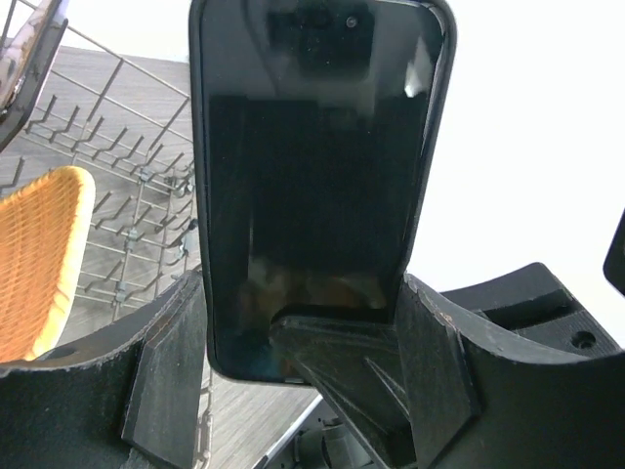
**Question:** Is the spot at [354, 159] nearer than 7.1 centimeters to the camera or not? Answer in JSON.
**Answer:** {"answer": false}

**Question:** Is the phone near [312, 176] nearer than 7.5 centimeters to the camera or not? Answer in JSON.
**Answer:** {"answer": false}

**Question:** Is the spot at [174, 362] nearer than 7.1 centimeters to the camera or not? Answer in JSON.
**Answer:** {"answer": false}

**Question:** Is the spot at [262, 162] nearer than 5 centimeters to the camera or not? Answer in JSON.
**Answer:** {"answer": false}

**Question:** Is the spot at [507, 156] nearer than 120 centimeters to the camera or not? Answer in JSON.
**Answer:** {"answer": true}

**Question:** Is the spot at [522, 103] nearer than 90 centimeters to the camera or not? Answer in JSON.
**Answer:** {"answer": true}

